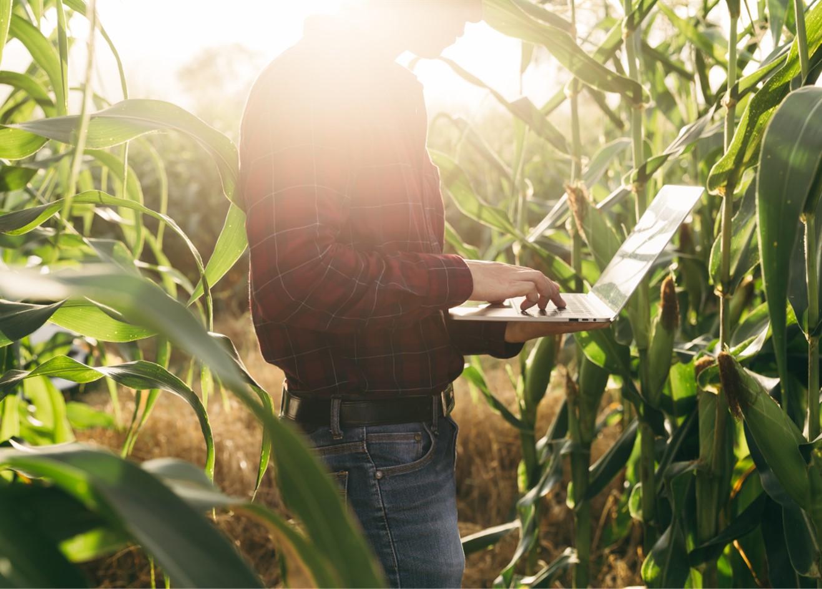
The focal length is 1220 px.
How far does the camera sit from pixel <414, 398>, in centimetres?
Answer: around 165 centimetres
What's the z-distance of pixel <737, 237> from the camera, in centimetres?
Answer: around 168 centimetres
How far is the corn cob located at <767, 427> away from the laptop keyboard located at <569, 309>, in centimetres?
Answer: around 29 centimetres
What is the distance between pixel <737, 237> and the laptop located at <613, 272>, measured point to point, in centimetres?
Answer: around 18 centimetres
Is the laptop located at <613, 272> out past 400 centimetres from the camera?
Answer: no
